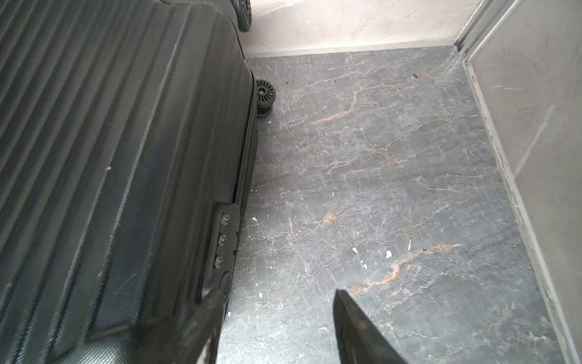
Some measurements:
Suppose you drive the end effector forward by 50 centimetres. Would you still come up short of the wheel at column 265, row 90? nope
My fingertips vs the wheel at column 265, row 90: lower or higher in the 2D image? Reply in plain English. The fingertips are lower in the 2D image.
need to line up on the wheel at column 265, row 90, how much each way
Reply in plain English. Slide 3.6 centimetres to the left and 5.9 centimetres up.
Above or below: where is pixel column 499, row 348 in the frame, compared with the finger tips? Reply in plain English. Pixel column 499, row 348 appears below the finger tips in the frame.
